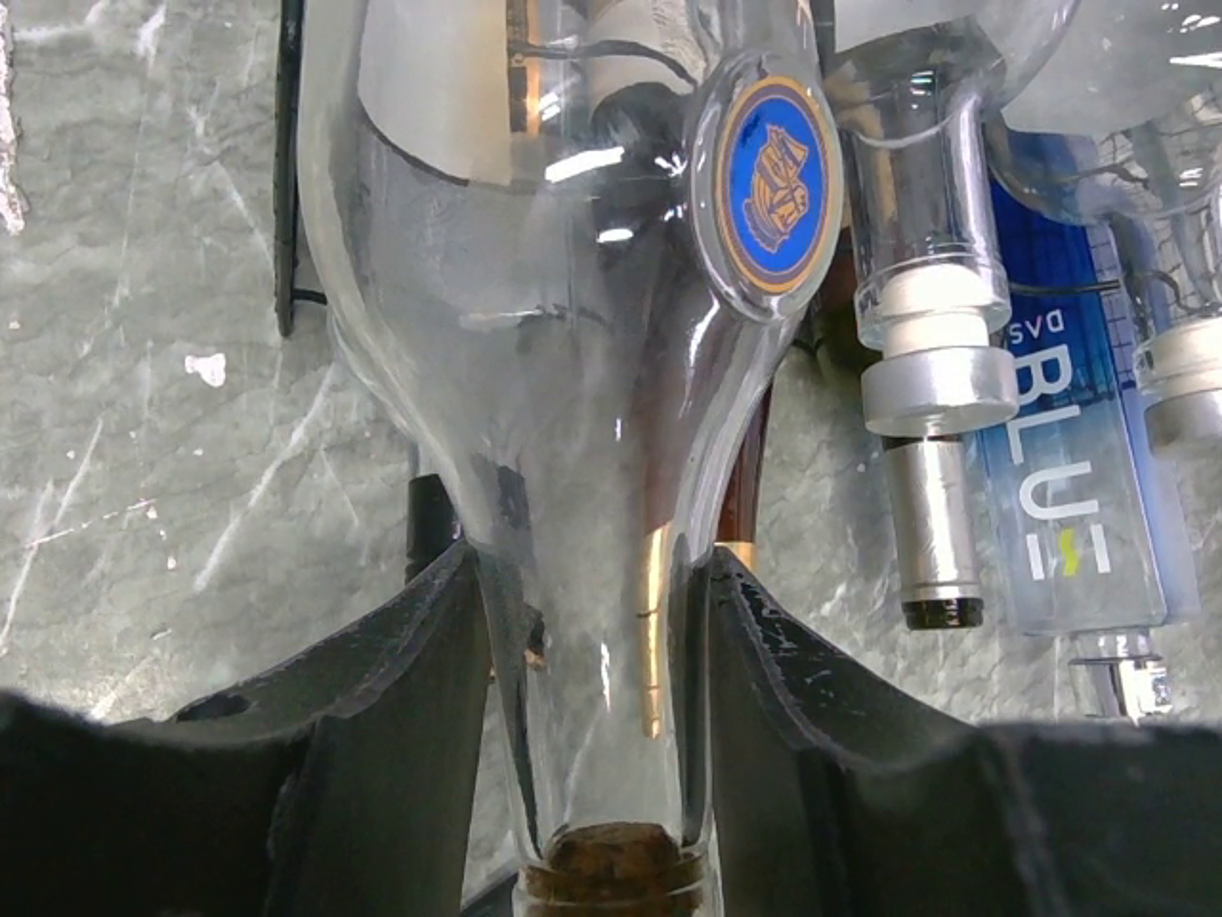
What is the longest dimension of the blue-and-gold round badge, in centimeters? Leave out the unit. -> 2.9
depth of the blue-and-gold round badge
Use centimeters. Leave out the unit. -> 11.0
